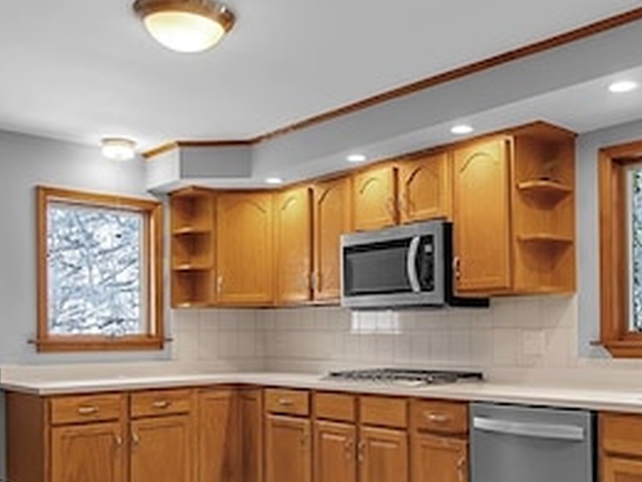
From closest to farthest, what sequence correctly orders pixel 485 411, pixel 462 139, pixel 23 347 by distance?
pixel 485 411, pixel 462 139, pixel 23 347

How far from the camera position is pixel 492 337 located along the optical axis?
390cm

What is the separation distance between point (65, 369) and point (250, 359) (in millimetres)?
1290

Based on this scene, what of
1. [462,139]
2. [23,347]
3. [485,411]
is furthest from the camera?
[23,347]

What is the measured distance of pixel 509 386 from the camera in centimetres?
353

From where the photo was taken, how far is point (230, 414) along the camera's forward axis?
14.9ft

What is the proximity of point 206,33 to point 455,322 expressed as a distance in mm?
2080

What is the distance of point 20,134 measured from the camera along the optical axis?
185 inches

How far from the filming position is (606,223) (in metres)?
3.44

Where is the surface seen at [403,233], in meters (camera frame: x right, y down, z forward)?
(0.45, -0.03, 3.95)

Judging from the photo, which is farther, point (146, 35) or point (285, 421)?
point (285, 421)

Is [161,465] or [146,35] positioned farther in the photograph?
[161,465]

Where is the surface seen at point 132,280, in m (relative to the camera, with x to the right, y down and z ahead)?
(-1.23, 0.28, 5.07)

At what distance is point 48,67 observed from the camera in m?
3.57

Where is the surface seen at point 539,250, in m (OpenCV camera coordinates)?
(1.08, 0.05, 3.58)

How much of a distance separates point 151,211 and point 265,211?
2.56 ft

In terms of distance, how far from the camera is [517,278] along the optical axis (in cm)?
346

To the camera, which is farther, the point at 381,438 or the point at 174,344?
the point at 174,344

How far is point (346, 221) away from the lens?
4428mm

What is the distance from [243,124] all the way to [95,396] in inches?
67.6

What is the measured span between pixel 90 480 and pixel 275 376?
1.22 metres

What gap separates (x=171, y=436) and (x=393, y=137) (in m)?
2.10

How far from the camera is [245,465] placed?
448 cm
